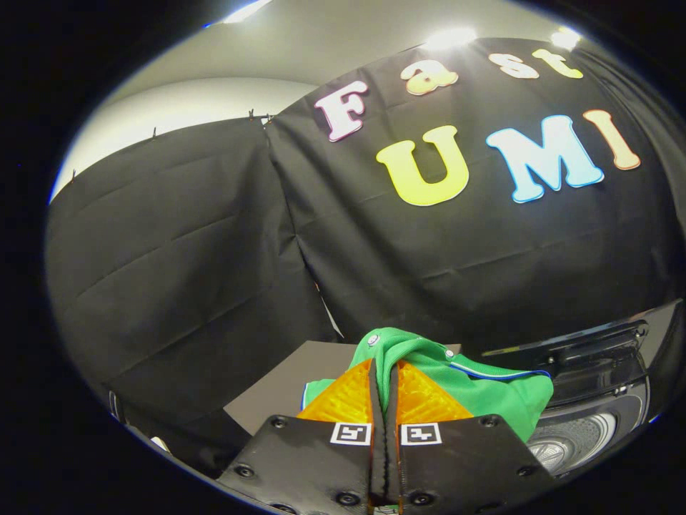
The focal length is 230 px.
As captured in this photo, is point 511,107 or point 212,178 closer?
point 511,107

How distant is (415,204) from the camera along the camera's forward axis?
31.86 inches

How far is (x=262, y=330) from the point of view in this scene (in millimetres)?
831

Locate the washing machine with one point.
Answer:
[582,422]

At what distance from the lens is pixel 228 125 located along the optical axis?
2.894ft

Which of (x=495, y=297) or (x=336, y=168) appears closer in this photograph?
(x=495, y=297)

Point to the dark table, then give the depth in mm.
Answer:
(282, 386), 352 mm

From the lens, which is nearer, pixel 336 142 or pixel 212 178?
pixel 212 178

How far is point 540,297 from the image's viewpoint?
596 mm

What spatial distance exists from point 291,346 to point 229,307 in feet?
1.035

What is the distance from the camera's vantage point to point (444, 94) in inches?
24.60

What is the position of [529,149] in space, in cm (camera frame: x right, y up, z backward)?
(58.1, 43.2, -50.7)

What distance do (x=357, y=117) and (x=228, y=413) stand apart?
3.820 feet

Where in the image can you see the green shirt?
(468, 390)

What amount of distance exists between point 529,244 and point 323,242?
805 millimetres

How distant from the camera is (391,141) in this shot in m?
0.798

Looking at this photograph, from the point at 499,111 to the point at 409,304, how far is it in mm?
948

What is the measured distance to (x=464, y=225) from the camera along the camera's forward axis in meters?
0.722

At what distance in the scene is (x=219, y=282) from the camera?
2.530 ft

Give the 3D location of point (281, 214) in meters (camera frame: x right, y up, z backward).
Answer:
(-0.278, 0.220, -1.011)
